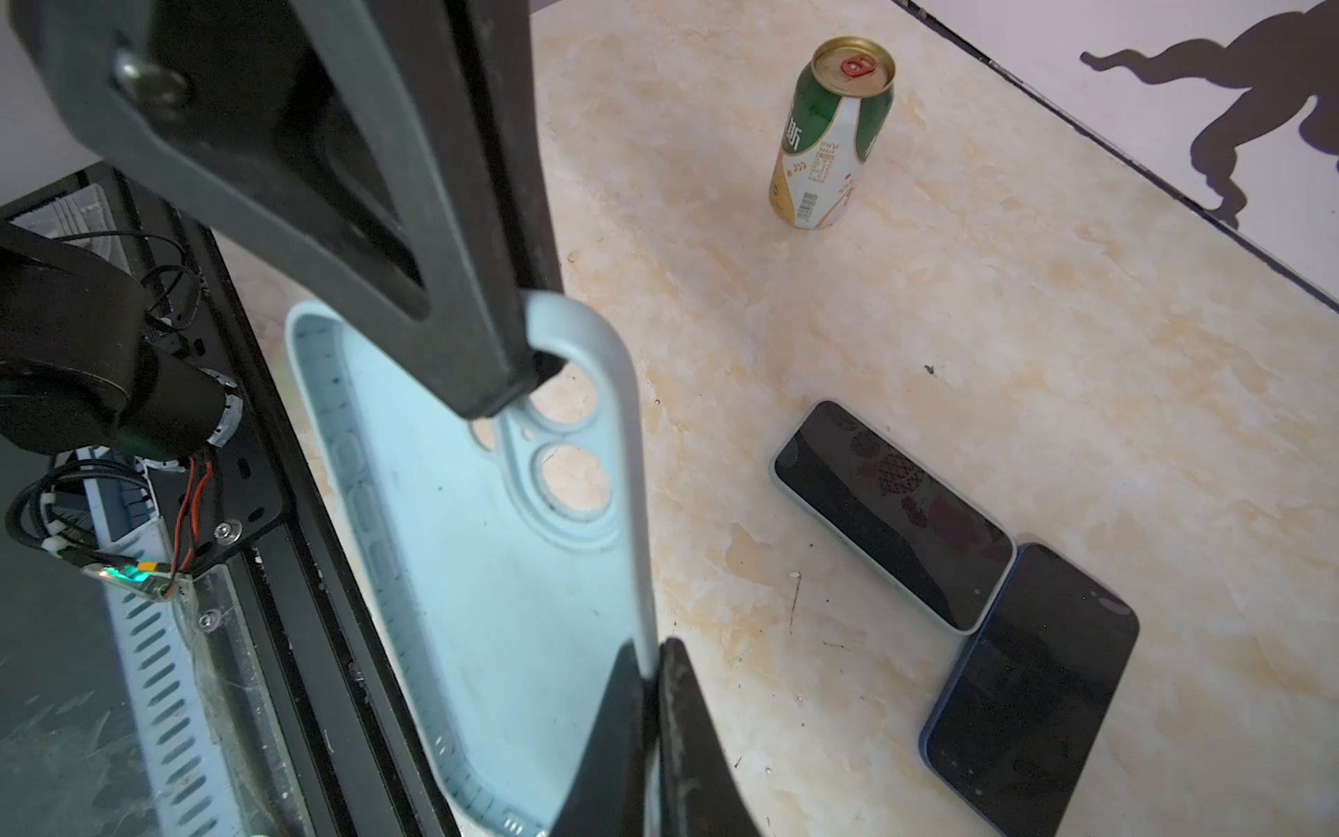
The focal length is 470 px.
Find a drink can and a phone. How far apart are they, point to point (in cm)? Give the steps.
Drink can: at (844, 88), depth ≈ 30.2 cm
Phone: at (1020, 710), depth ≈ 27.0 cm
Offset in the image plane ≈ 36.5 cm
Depth offset = 30.2 − 27.0 = 3.2 cm
Total distance = √(offset in the image plane² + depth offset²) = √(36.5² + 3.2²) = 36.6 cm
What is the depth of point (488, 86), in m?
0.07
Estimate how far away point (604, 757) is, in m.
0.07
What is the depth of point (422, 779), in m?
0.27
